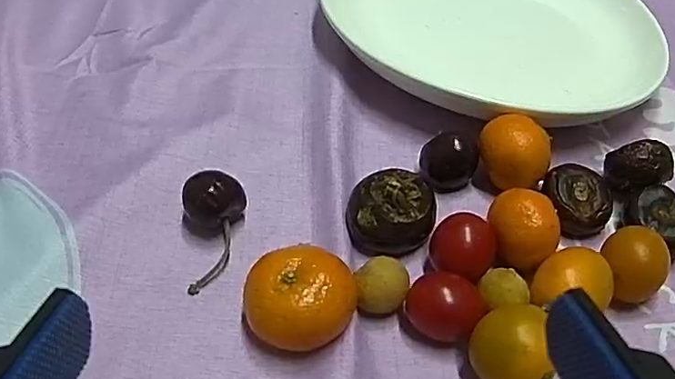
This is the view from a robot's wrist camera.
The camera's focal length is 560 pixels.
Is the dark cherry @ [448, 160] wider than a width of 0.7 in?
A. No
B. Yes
B.
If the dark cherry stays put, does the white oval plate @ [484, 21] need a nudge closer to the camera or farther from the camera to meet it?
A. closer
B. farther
A.
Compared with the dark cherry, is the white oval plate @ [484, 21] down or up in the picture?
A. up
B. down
A.
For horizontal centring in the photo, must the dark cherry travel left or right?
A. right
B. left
B.
